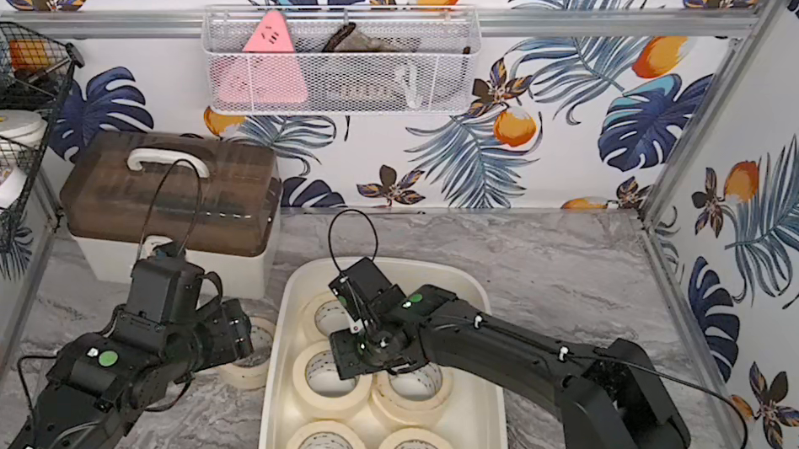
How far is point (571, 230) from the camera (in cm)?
120.6
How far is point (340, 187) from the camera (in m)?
1.223
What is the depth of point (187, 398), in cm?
98.2
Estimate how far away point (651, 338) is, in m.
1.054
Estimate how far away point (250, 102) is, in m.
0.926
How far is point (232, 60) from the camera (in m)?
0.945
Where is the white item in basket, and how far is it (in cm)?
(0, 146), 81.9 cm
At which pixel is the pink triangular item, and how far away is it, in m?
(268, 74), 0.886 m
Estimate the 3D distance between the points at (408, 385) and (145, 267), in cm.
54.5
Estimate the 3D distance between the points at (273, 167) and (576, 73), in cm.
51.7
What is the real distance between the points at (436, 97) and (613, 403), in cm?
52.0
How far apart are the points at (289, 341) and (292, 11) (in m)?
0.509
